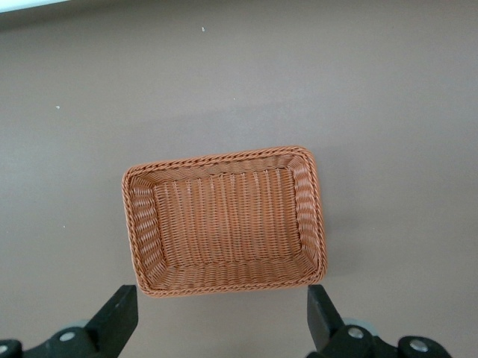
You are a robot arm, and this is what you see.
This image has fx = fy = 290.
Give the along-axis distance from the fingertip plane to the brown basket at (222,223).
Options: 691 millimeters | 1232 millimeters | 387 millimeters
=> 387 millimeters
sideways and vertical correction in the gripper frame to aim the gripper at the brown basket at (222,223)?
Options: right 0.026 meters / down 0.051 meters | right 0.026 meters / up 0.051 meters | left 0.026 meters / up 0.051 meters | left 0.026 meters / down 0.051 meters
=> left 0.026 meters / down 0.051 meters
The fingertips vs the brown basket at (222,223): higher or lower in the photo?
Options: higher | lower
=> lower
